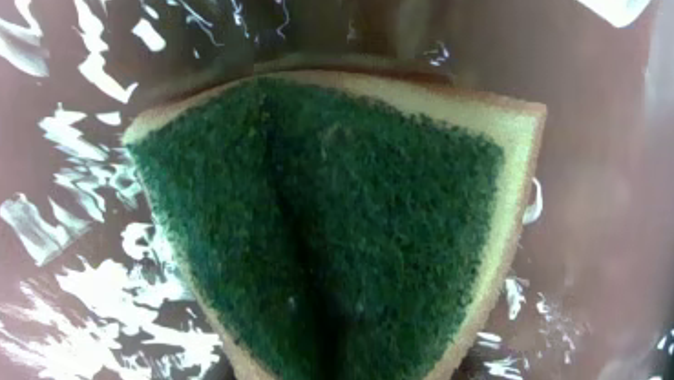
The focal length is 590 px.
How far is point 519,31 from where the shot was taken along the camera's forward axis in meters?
0.090

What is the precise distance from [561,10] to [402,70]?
26 millimetres

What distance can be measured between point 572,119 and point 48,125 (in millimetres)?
85

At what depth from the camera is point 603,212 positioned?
10.2 cm

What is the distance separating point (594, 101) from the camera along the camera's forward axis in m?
0.095

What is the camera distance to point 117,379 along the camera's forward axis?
111 mm

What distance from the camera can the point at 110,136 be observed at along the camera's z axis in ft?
0.312

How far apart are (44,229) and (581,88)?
0.301ft

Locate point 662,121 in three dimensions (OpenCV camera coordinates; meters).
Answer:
(0.053, -0.011, 0.096)

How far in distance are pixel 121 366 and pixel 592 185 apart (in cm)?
9.0

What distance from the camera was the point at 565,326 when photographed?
0.353 feet

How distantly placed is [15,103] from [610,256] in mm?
103

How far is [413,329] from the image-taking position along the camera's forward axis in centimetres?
8.1

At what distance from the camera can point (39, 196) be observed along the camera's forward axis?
0.323ft

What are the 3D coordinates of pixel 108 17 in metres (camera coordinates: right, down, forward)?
(-0.035, -0.026, 0.089)

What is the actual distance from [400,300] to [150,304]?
0.160 feet

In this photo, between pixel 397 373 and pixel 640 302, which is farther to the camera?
pixel 640 302

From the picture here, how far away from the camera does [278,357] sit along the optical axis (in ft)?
0.269

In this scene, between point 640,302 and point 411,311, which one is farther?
point 640,302

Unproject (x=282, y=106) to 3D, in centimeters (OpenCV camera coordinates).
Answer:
(-0.8, -1.2, 8.3)
